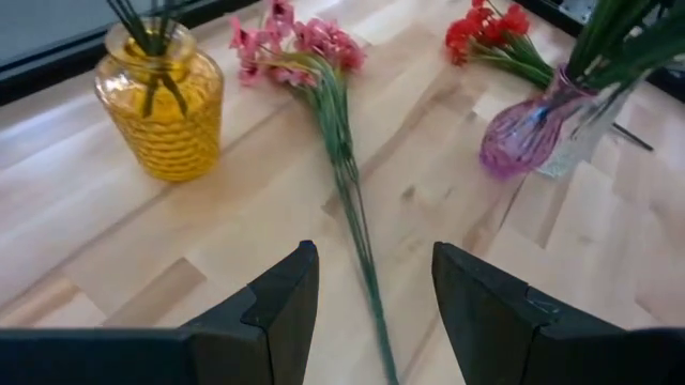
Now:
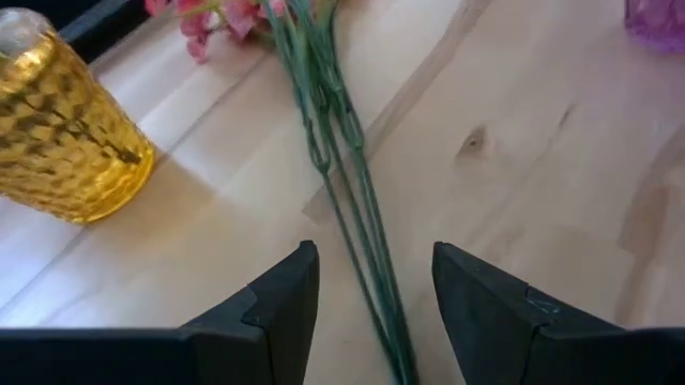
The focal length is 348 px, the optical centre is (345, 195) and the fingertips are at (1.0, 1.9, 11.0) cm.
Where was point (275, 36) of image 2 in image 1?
[308, 93]
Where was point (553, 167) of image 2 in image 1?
[440, 216]
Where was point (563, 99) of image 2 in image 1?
[449, 183]
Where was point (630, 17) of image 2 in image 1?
[482, 154]
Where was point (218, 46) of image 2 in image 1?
[260, 80]
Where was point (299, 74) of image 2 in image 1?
[325, 125]
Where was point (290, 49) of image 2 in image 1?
[319, 107]
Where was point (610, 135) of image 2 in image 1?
[464, 207]
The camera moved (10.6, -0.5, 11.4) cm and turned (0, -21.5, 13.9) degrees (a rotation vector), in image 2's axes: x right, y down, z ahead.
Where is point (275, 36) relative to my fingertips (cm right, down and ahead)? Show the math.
Match in image 1: (308, 93)
Lens distortion: small
Corrected for the turn = (308, 93) rotated by (0, 21.5, -13.9) degrees = (415, 87)
Disparity in x = 415 - 275 = 140 px
Pixels from centre = 415 - 345 = 70 px
Depth = (focal length * move right - pixels from centre * move ahead) / disparity = (348 * 10.6 - 70 * 11.4) / 140 = (3688.8 - 798) / 140 = 2890.8 / 140 = 20.6 cm
Right of the camera = (x - centre x) * depth / focal length = (275 - 345) * 20.6 / 348 = -4.1 cm
Down from the camera = (y - centre y) * depth / focal length = (36 - 195) * 20.6 / 348 = -9.4 cm
From the fingertips = (right, down, depth) - fingertips = (-4.1, -9.4, 20.6) - (1.0, 1.9, 11.0) = (-5.1, -11.3, 9.6) cm
Is that point where the fingertips would close? no
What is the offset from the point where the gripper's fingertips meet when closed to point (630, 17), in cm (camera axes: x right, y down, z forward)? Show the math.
Match in image 1: (482, 154)
Lens distortion: small
Corrected for the turn = (482, 154) rotated by (0, 21.5, -13.9) degrees = (648, 85)
Disparity in y = 85 - 17 = 68 px
Pixels from centre = 85 - 195 = -110 px
Depth = (focal length * move down - pixels from centre * move ahead) / disparity = (348 * (-0.5) - (-110) * 11.4) / 68 = (-174 - (-1254)) / 68 = 1080 / 68 = 15.9 cm
Right of the camera ≈ 13.2 cm
Down from the camera ≈ -8.3 cm
From the fingertips = (right, down, depth) - fingertips = (13.2, -8.3, 15.9) - (1.0, 1.9, 11.0) = (12.2, -10.2, 4.9) cm
Is that point where the fingertips would close? no
